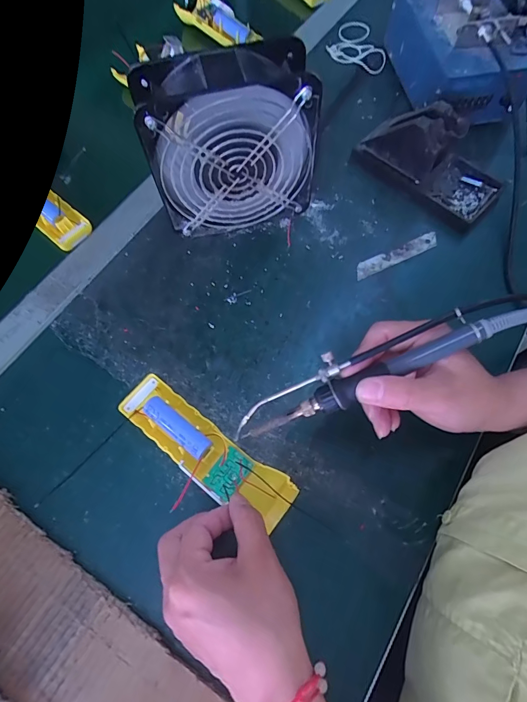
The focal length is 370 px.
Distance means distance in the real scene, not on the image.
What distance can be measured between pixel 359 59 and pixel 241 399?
0.480m

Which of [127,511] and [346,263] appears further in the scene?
[346,263]

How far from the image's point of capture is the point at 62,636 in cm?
26.5

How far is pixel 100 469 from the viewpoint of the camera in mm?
318

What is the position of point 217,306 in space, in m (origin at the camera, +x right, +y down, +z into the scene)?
(-0.046, -0.045, 0.376)

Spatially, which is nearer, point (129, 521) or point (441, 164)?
point (129, 521)

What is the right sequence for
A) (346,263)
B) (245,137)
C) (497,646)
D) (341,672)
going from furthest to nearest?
1. (346,263)
2. (245,137)
3. (341,672)
4. (497,646)

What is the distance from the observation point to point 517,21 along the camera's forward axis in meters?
0.407

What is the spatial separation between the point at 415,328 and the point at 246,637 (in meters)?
0.209

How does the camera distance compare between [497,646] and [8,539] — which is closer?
[497,646]

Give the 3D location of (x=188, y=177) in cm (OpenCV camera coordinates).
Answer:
(-6.7, -15.5, 33.5)

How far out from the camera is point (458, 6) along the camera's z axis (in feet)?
1.360

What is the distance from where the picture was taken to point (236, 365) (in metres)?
0.351

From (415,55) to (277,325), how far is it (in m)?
0.361

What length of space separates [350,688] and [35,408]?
0.333 meters

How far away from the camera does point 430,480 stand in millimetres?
379

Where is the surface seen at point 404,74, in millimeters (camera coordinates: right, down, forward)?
(174, -343, 463)

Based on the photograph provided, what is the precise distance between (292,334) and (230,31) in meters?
0.456

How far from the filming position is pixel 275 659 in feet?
0.640

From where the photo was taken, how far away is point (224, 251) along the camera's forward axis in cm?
40.1

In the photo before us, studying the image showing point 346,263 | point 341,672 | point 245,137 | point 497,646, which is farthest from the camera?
point 346,263

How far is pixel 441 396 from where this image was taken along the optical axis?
0.240m

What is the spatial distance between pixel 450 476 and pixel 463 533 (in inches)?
5.48
